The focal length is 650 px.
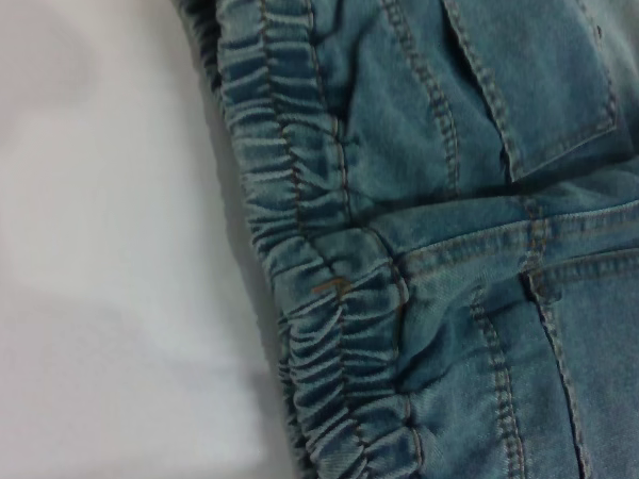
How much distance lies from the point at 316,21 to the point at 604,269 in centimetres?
20.8

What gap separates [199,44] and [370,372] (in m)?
0.136

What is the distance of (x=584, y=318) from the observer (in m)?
0.336

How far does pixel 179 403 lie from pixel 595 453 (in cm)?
21.6

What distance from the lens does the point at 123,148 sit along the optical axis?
21.8cm

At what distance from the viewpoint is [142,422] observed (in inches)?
8.08

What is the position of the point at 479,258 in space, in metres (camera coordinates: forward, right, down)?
(0.259, 0.064, 0.007)

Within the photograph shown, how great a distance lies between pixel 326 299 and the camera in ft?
0.742

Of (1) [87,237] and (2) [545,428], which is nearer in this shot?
(1) [87,237]

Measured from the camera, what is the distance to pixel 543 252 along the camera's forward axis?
28.8cm

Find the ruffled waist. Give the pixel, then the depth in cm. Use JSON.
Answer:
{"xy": [304, 261], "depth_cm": 22.9}

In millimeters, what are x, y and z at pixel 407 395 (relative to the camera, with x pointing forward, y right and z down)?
(245, 33, 59)

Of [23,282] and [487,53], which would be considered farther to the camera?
[487,53]

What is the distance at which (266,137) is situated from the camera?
237mm

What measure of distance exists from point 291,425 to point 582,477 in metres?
0.161

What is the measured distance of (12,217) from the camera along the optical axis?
0.639ft

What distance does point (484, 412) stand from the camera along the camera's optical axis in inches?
10.68
